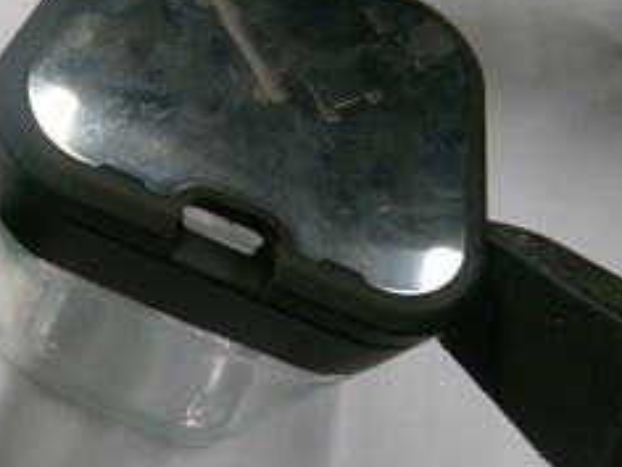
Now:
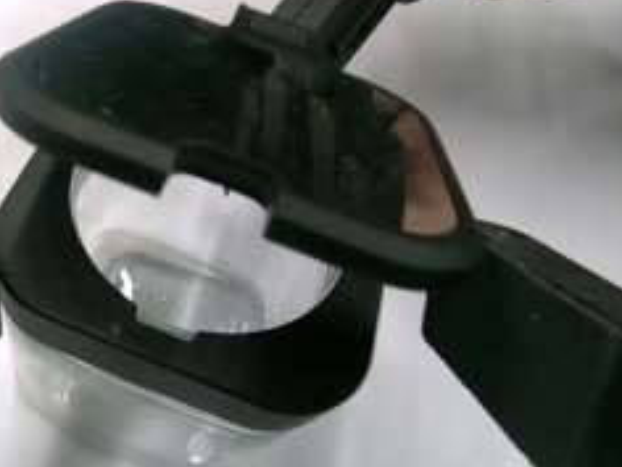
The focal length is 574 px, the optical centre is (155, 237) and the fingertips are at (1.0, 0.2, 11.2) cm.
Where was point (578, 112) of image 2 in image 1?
[579, 92]
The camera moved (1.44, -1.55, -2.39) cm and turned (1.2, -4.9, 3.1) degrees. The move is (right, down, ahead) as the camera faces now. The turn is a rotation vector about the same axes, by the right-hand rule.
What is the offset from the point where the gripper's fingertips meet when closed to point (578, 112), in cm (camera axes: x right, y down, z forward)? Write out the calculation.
Match in image 1: (579, 92)
Lens distortion: small
Corrected for the turn = (579, 92) rotated by (-1.2, 4.9, -3.1) degrees = (648, 69)
Shift in x = 648 - 578 = 70 px
Pixels from centre = 648 - 155 = 493 px
Depth = (focal length * move right - pixels from centre * move ahead) / shift = (574 * 1.44 - 493 * (-2.39)) / 70 = (826.56 - (-1178.27)) / 70 = 2004.83 / 70 = 28.6 cm
Right of the camera ≈ 21.3 cm
Down from the camera ≈ -6.4 cm
Offset = (right, down, depth) - fingertips = (21.3, -6.4, 28.6) - (1.0, 0.2, 11.2) = (20.3, -6.6, 17.4) cm
Would closing now pinch that exact spot? no
